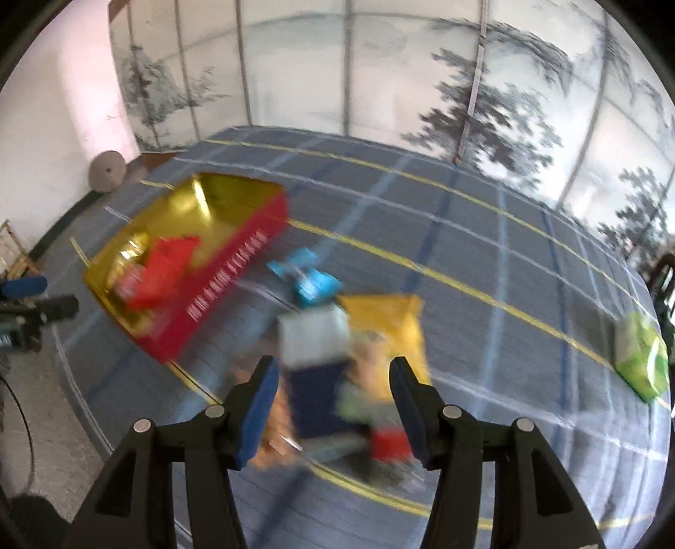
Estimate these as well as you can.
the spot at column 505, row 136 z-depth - 646 millimeters
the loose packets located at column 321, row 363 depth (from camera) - 186 millimeters
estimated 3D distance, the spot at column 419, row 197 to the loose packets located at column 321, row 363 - 304 millimeters
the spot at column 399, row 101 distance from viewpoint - 759 millimeters
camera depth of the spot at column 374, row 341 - 195 millimeters
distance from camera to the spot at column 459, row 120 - 692 millimeters
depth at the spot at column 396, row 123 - 836 millimeters
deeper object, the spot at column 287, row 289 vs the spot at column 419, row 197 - the spot at column 419, row 197
